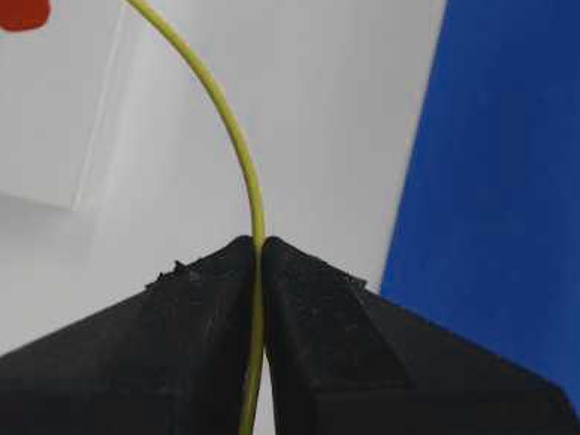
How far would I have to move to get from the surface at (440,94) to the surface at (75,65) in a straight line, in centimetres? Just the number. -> 10.7
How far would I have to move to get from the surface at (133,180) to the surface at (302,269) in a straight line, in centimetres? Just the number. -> 14.1
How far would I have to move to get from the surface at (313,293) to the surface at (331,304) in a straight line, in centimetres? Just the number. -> 0.6
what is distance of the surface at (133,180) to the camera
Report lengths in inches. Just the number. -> 10.5
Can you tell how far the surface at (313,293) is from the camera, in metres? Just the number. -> 0.119
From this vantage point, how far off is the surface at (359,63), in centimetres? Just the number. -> 27.4
